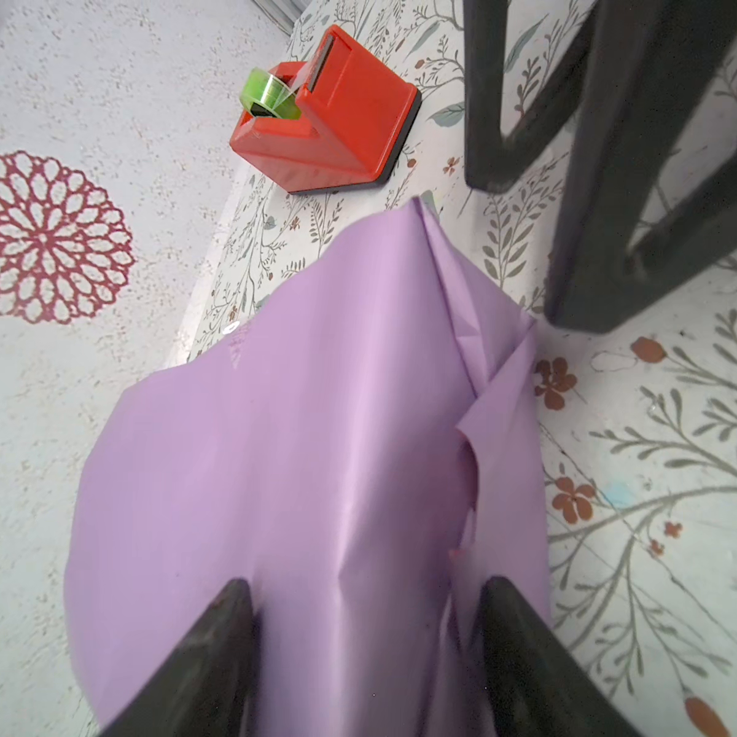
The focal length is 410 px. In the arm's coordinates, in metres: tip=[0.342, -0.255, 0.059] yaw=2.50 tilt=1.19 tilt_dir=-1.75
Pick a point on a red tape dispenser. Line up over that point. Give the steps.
Red tape dispenser: pixel (336, 149)
Where the gripper would land: (369, 602)
Gap right in the image: about -0.052 m
Gap up in the image: about 0.233 m
Image right, in the arm's axes = (cos(yaw), sin(yaw)) = (cos(2.50), sin(2.50)) = (-0.801, 0.598)
Image up, in the arm's axes = (-sin(yaw), cos(yaw)) = (-0.598, -0.801)
Move = gap right * image right + gap up * image up = -0.052 * (-0.801, 0.598) + 0.233 * (-0.598, -0.801) = (-0.098, -0.218) m
Goal = tip + move = (0.342, -0.255) + (-0.098, -0.218) = (0.244, -0.473) m
Length of the move = sqrt((-0.098)^2 + (-0.218)^2) = 0.239 m
Already lined up (within 0.02 m)? 0.239 >= 0.02, so no
